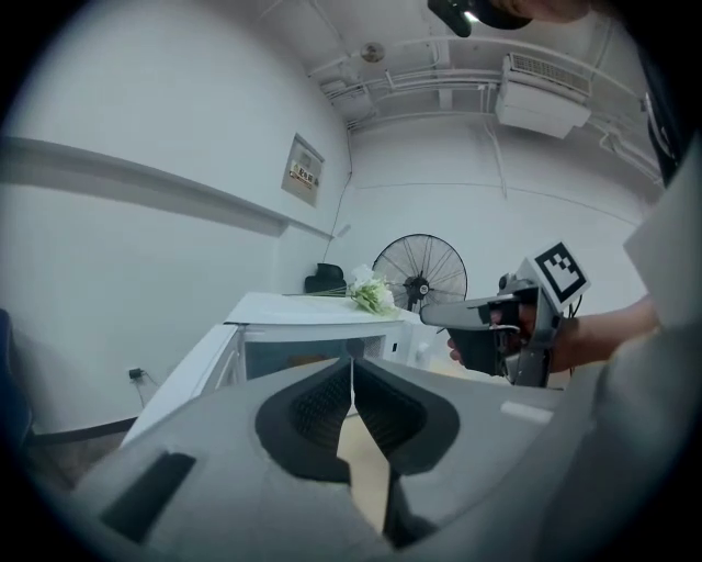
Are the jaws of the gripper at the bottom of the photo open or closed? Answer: The jaws look closed, with their tips together or nearly so.
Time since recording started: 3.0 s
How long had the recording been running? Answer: 3.0 s
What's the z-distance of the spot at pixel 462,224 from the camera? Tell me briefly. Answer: About 1.39 meters.
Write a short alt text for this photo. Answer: A fisheye view from a gripper facing a white appliance with flowers on top, while a hand holds another gripper device at the right.
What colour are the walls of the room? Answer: The walls are white.
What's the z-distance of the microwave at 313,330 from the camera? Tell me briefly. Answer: 0.27 meters or so.
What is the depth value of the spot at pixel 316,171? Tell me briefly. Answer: I'd estimate 1.42 meters.
